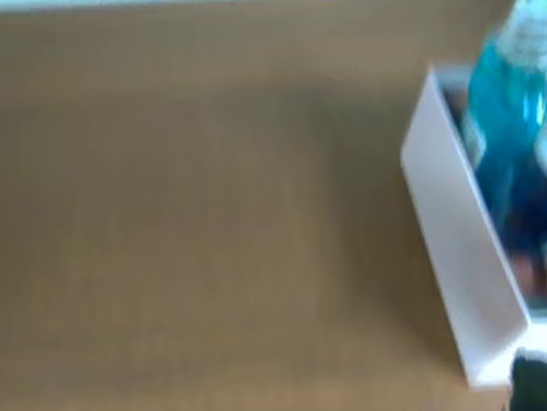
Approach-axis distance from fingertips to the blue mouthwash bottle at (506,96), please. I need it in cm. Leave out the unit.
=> 24.6
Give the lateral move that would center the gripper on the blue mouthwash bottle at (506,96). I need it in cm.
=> right by 15.2
